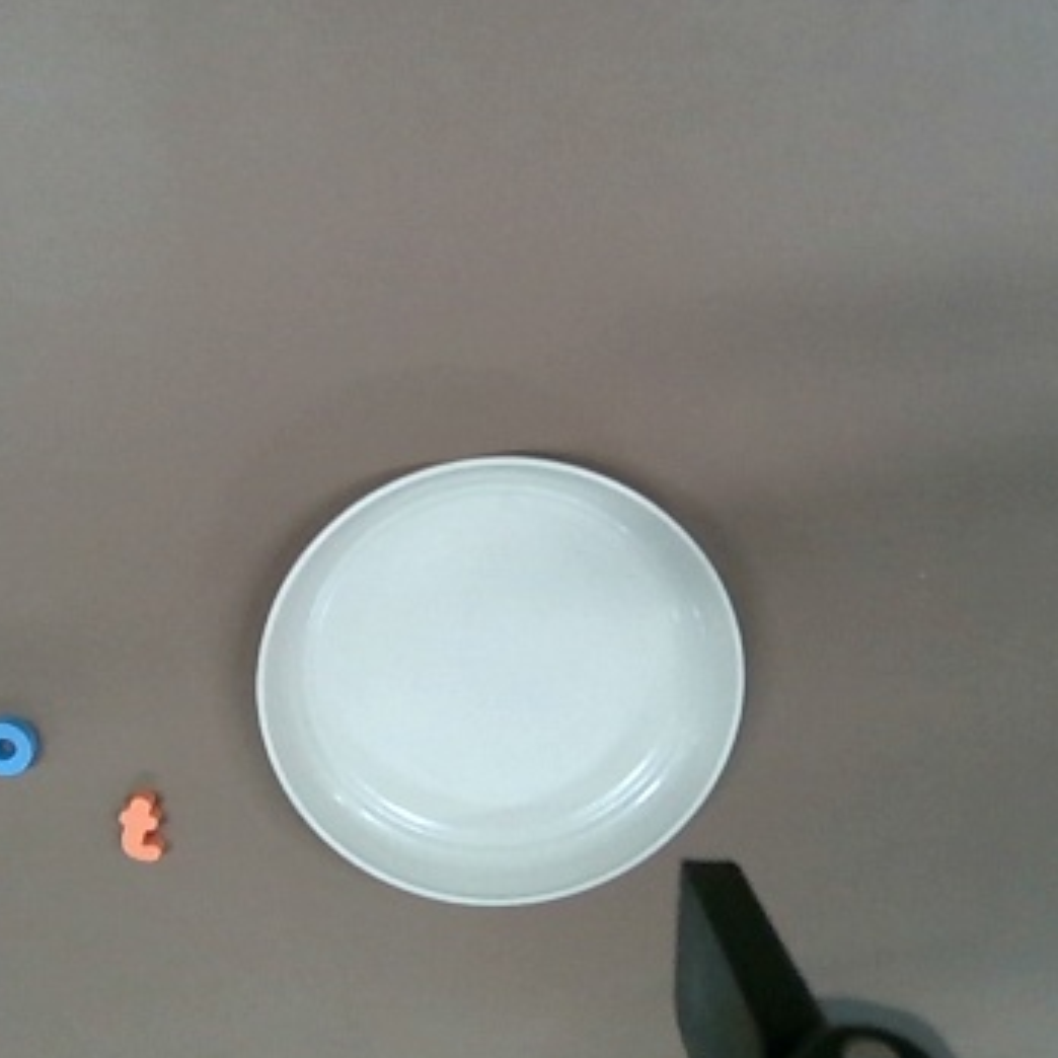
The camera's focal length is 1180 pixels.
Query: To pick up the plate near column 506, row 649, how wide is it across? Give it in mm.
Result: About 197 millimetres
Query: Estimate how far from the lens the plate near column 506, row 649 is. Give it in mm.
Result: About 496 millimetres
